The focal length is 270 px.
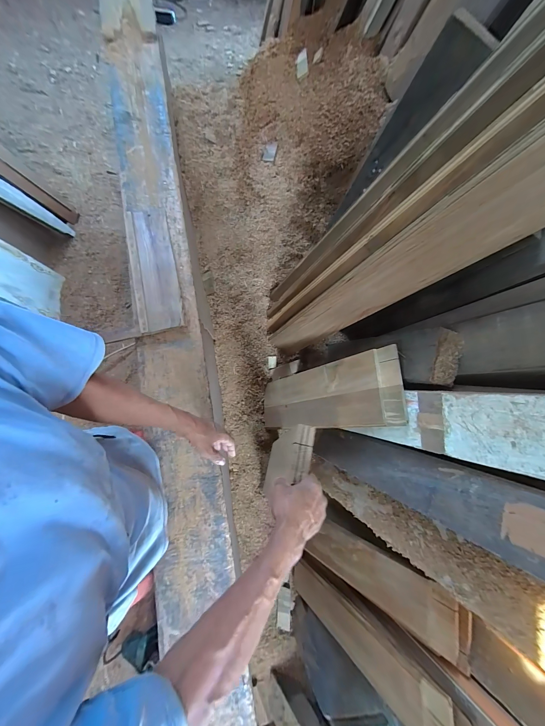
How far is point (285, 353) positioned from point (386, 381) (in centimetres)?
54.0

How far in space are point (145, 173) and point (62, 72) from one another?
5.522ft

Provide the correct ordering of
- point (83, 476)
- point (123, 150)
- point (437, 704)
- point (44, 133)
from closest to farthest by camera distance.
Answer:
point (83, 476), point (437, 704), point (123, 150), point (44, 133)

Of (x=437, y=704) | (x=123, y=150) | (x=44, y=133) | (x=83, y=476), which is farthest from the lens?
(x=44, y=133)

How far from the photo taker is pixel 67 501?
0.882 ft

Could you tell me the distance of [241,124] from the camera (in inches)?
42.29

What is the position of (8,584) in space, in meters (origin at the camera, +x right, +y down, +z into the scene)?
(-0.186, 0.156, 0.191)

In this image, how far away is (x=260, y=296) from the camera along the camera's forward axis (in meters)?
1.12

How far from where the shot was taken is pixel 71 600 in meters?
0.24

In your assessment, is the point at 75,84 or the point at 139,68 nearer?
the point at 139,68

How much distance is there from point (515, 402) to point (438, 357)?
0.592 feet

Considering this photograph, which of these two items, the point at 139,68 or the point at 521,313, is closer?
the point at 521,313

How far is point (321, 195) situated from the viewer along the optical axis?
40.57 inches

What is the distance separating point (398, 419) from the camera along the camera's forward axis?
62.0 cm

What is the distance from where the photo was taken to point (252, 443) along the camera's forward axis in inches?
44.36

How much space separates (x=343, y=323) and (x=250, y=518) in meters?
0.81

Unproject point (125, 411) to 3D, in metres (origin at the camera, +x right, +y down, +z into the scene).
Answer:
(-0.257, 0.085, 0.476)

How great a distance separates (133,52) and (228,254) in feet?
2.26

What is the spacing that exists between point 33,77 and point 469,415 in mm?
2787

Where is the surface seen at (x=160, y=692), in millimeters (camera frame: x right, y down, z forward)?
(-109, 322, 265)

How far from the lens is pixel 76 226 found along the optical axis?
1492mm

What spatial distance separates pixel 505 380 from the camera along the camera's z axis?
1.823 ft
